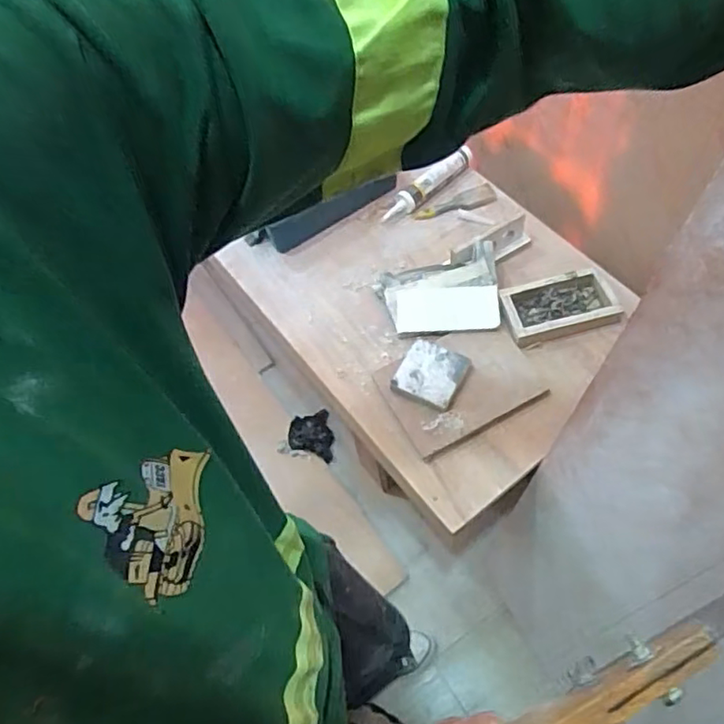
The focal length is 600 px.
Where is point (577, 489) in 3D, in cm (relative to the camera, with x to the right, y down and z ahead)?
(34.4, 20.2, 90.8)

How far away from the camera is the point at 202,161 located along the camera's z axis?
26.1 cm

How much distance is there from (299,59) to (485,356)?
2.981 feet

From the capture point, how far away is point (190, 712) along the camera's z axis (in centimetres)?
28.4

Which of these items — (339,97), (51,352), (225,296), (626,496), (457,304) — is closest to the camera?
(51,352)

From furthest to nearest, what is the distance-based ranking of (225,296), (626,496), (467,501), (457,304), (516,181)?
(225,296) > (516,181) > (457,304) > (467,501) > (626,496)

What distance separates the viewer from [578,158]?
117.6 cm

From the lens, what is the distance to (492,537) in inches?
55.47

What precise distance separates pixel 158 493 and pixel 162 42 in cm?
17.4

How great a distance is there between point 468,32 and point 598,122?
3.088ft

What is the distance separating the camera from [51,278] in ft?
0.733

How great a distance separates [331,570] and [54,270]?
0.563m

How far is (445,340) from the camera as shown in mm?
1142

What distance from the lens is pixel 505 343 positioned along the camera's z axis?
1.108 m

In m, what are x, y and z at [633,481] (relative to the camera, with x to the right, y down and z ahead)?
(0.366, 0.160, 0.760)

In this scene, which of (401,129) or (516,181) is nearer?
(401,129)

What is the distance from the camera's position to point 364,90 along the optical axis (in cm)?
26.1

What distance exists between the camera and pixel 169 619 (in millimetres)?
271

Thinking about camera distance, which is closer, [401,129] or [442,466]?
[401,129]

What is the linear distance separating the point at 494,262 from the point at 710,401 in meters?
0.651

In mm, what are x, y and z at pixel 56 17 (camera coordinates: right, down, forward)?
(-94, -107, 202)

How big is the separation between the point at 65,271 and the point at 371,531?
141.0 centimetres

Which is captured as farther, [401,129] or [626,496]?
[626,496]
